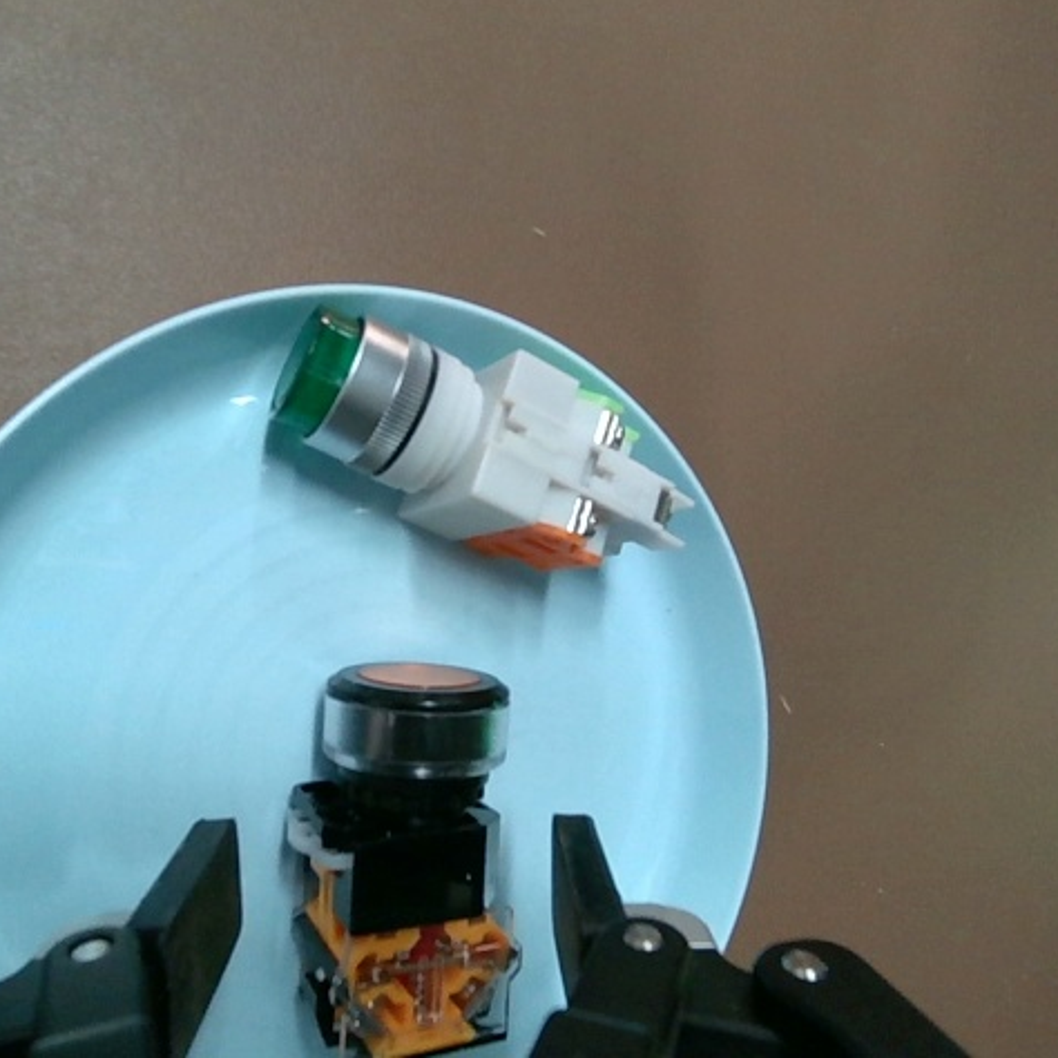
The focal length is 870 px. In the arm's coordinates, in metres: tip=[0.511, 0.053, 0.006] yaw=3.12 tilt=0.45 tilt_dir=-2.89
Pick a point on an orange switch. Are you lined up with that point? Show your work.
Orange switch: at (411, 824)
Where the gripper would land: (397, 858)
Error right in the image ≈ -0.002 m
Error up in the image ≈ 0.010 m
Image right, in the arm's axes = (cos(yaw), sin(yaw)) = (cos(3.12), sin(3.12)) = (-1.000, 0.022)
Image up, in the arm's axes = (-sin(yaw), cos(yaw)) = (-0.022, -1.000)
Move = error right * image right + error up * image up = -0.002 * (-1.000, 0.022) + 0.010 * (-0.022, -1.000) = (0.002, -0.010) m
Goal = tip + move = (0.511, 0.053) + (0.002, -0.010) = (0.513, 0.043) m
Distance to move = sqrt(0.002^2 + (-0.010)^2) = 0.010 m
Lined up (within 0.02 m)? 0.010 < 0.02, so yes
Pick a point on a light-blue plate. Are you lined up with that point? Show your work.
Light-blue plate: at (68, 659)
Where the gripper would land: (397, 858)
Error right in the image ≈ -0.057 m
Error up in the image ≈ 0.040 m
Image right, in the arm's axes = (cos(yaw), sin(yaw)) = (cos(3.12), sin(3.12)) = (-1.000, 0.022)
Image up, in the arm's axes = (-sin(yaw), cos(yaw)) = (-0.022, -1.000)
Move = error right * image right + error up * image up = -0.057 * (-1.000, 0.022) + 0.040 * (-0.022, -1.000) = (0.056, -0.041) m
Goal = tip + move = (0.511, 0.053) + (0.056, -0.041) = (0.567, 0.012) m
Distance to move = sqrt(0.056^2 + (-0.041)^2) = 0.069 m
Lined up (within 0.02 m)? 0.069 >= 0.02, so no
